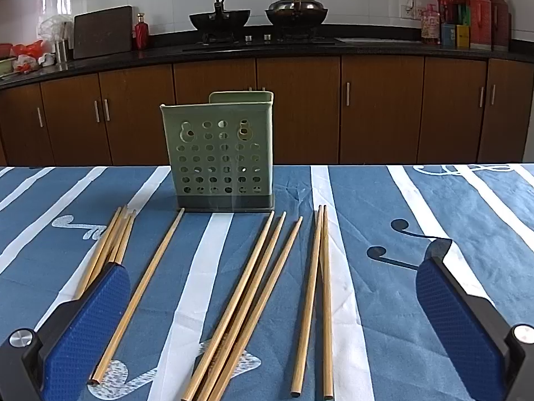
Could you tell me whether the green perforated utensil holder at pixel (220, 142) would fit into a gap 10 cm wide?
No
